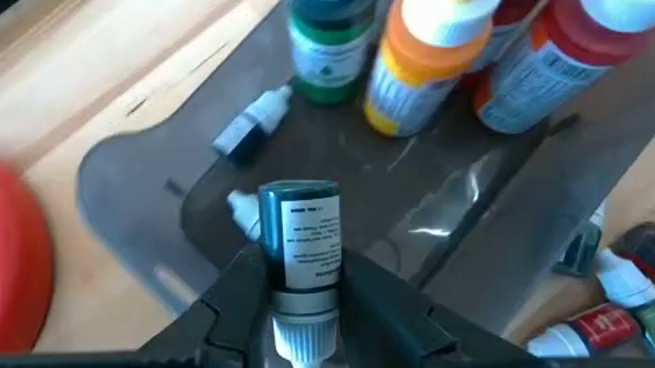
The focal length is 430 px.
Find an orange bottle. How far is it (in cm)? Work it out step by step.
Pixel: (436, 36)
Edges: (386, 26), (478, 55)
Span in the image = sqrt((478 - 386)**2 + (55 - 26)**2) = 96 px
Real span ~ 3.2 cm
Distance = focal length * real span / span in the image = 430 * 3.2 / 96 = 14.3 cm
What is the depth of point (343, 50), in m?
0.171
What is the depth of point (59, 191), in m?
0.234
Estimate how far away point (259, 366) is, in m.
0.083
